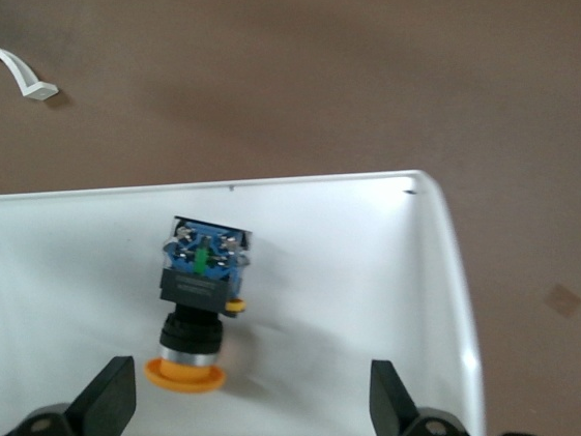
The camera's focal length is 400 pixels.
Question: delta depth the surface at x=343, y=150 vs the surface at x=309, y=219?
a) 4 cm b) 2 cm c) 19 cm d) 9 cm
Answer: c)

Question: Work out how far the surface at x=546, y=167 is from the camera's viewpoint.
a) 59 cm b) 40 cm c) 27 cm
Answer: b)

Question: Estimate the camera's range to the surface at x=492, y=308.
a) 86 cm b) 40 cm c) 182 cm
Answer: b)

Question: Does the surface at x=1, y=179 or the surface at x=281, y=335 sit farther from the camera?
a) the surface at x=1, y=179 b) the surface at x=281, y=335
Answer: a)

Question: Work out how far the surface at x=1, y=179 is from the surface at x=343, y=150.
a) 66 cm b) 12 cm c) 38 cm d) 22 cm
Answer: c)

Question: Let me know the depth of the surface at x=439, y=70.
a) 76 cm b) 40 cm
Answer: b)

